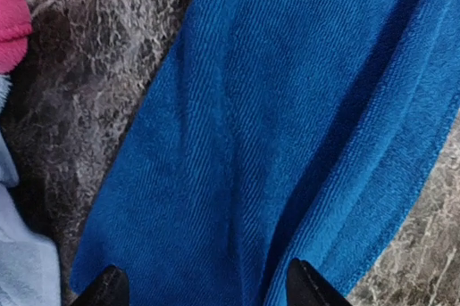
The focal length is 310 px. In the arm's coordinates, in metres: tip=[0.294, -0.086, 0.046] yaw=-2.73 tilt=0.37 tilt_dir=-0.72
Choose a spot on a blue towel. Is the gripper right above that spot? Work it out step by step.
Blue towel: at (286, 137)
Going straight down, the gripper lands at: (219, 237)
Gap right in the image: about 0.026 m
Gap up in the image: about 0.043 m
Image right, in the arm's axes = (cos(yaw), sin(yaw)) = (cos(-2.73), sin(-2.73)) = (-0.916, -0.400)
Image up, in the arm's axes = (-sin(yaw), cos(yaw)) = (0.400, -0.916)
Move = gap right * image right + gap up * image up = 0.026 * (-0.916, -0.400) + 0.043 * (0.400, -0.916) = (-0.007, -0.050) m
Target = tip + move = (0.294, -0.086) + (-0.007, -0.050) = (0.287, -0.136) m
Length of the move = sqrt((-0.007)^2 + (-0.050)^2) = 0.050 m
Lined up (within 0.02 m)? 0.050 >= 0.02, so no
